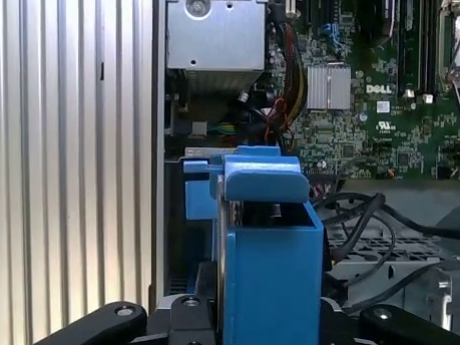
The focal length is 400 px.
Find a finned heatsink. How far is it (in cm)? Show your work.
Location: (329, 87)
Endpoints: (328, 65), (328, 108)
Apparent size = 108 - 65 = 43 px
True size: about 4.3 cm
Distance = focal length * true size / apparent size = 400 * 4.3 / 43 = 40.0 cm
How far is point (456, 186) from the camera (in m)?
0.422
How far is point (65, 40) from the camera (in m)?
0.409
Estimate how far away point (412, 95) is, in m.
0.386
